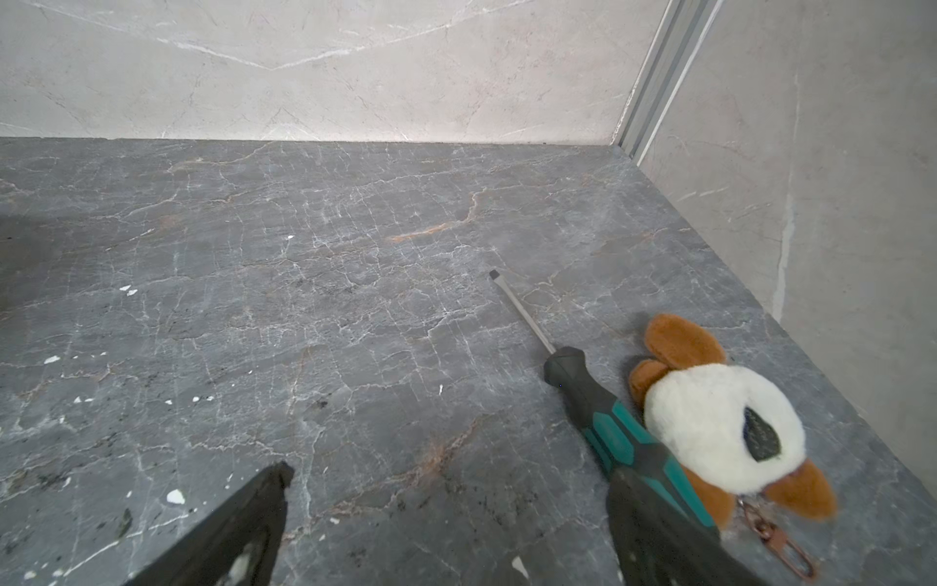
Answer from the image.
Would cropping away the right half of this picture keep the metal clasp in view?

No

If only the right half of the picture were kept, would the metal clasp be cropped out?

No

